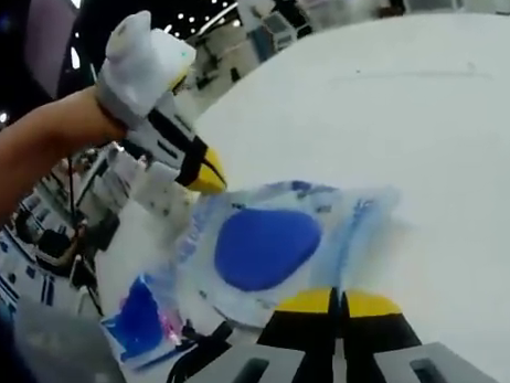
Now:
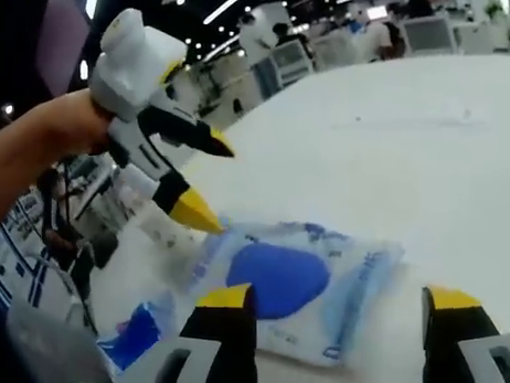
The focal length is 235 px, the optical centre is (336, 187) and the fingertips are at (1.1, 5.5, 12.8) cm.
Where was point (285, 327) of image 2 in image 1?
[276, 297]
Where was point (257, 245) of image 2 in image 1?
[244, 212]
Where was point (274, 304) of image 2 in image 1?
[264, 272]
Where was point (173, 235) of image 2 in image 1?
[168, 202]
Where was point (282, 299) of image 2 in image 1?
[272, 266]
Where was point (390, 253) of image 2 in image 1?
[381, 200]
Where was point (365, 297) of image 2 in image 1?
[359, 253]
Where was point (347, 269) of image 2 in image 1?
[337, 224]
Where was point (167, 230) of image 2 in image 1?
[162, 198]
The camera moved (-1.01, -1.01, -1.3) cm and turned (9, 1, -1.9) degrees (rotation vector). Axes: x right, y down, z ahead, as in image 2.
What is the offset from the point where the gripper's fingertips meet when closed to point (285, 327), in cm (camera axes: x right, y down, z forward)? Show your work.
Same point in image 1: (276, 297)
Lens distortion: noticeable, but triangulation still works here
With the camera's turn undone = (276, 297) rotated by (-9, -1, 1.9) degrees = (261, 344)
Shift in x = 261 - 285 = -24 px
Pixels from centre = 261 - 336 = -75 px
Depth = (focal length * move right - pixels from centre * move ahead) / shift = (235 * (-1.01) - (-75) * (-1.3)) / (-24) = (-237.35 - 97.5) / (-24) = -334.85 / (-24) = 14.0 cm
Right of the camera ≈ -3.6 cm
Down from the camera ≈ 9.8 cm
Offset = (right, down, depth) - fingertips = (-3.6, 9.8, 14.0) - (1.1, 5.5, 12.8) = (-4.7, 4.3, 1.2) cm
Would closing now pinch that exact spot? no
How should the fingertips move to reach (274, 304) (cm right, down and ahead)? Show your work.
Same point in image 1: (264, 272)
Lens distortion: too large to triangulate
Depth ≈ 16.4 cm
Right of the camera ≈ -4.9 cm
Down from the camera ≈ 9.2 cm
Offset = (right, down, depth) - fingertips = (-4.9, 9.2, 16.4) - (1.1, 5.5, 12.8) = (-6.0, 3.7, 3.6) cm
Would closing now pinch that exact spot? no
